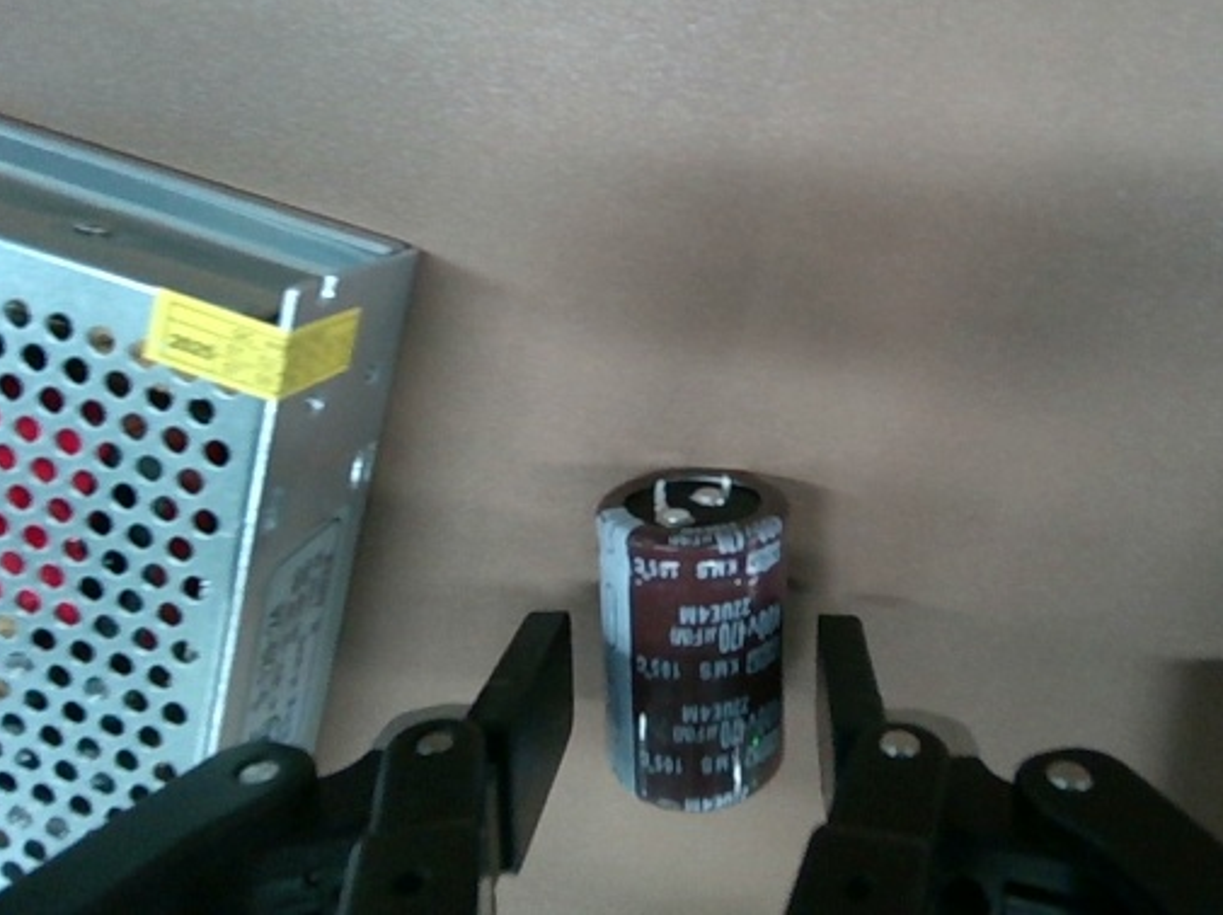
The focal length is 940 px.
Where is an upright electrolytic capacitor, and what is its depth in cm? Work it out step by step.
Location: (691, 635)
Opposite edges: (691, 470), (691, 812)
Apparent span = 812 - 470 = 342 px
Actual span ≈ 5.2 cm
Depth = focal length · actual span / apparent span = 940 · 5.2 / 342 = 14.3 cm
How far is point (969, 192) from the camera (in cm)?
14.7
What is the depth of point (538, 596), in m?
0.170
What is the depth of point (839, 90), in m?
0.146
